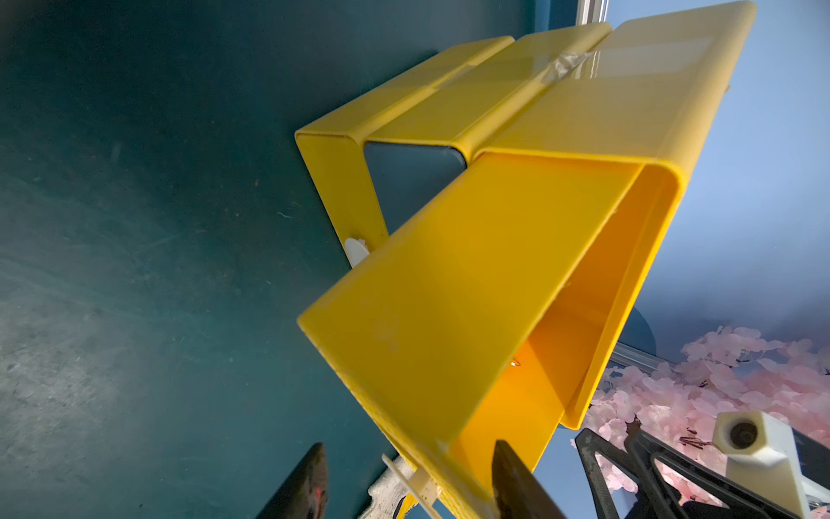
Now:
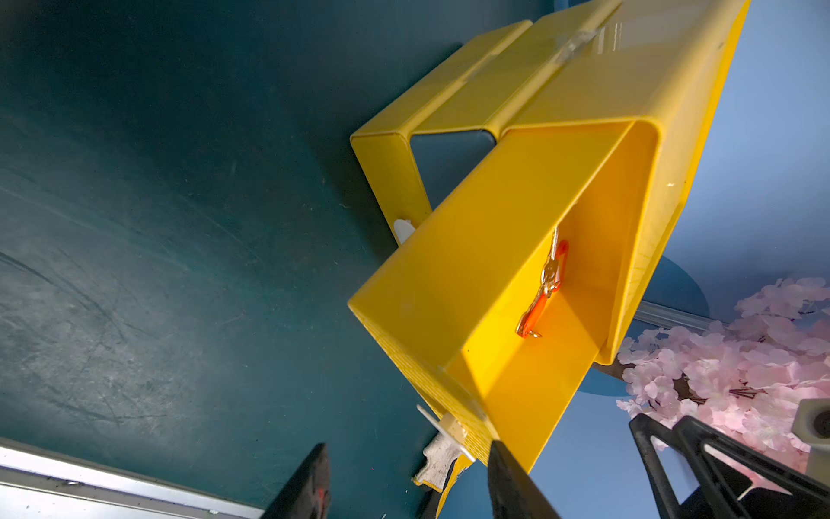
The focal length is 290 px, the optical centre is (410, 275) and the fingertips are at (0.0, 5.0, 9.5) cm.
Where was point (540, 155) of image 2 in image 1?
[526, 190]
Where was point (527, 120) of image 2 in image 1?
[506, 144]
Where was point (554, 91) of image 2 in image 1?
[539, 114]
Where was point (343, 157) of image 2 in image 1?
[285, 156]
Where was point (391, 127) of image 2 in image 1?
[342, 129]
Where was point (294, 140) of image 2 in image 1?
[216, 127]
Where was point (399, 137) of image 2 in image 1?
[351, 142]
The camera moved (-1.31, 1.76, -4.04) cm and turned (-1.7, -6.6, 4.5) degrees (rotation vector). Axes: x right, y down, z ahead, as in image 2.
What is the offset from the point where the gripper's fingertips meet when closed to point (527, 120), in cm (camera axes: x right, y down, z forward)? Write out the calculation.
Same point in image 1: (506, 144)
Lens distortion: small
With the camera's turn undone = (506, 144) rotated by (1.7, 6.6, -4.5) degrees = (535, 118)
Parallax in x = 535 - 527 = 8 px, too small to triangulate
Estimated depth: about 15.7 cm
Right of the camera: about 6.4 cm
Down from the camera: about -7.8 cm
Offset = (right, down, depth) - fingertips = (6.4, -7.8, 15.7) - (0.0, 5.0, 9.5) = (6.4, -12.8, 6.2) cm
If I closed now, would that point be between the fingertips? no
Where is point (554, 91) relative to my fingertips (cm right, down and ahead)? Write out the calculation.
Same point in image 1: (539, 114)
Lens distortion: small
With the camera's turn undone = (539, 114) rotated by (1.7, 6.6, -4.5) degrees = (569, 81)
Parallax in x = 569 - 554 = 15 px
Pixels from centre = 569 - 410 = 159 px
Depth = (focal length * move right - pixels from centre * move ahead) / parallax = (290 * (-1.31) - 159 * (-4.04)) / 15 = (-379.9 - (-642.36)) / 15 = 262.46 / 15 = 17.5 cm
Right of the camera: about 8.7 cm
Down from the camera: about -10.4 cm
Offset = (right, down, depth) - fingertips = (8.7, -10.4, 17.5) - (0.0, 5.0, 9.5) = (8.7, -15.4, 8.0) cm
If I closed now, would that point be between the fingertips? no
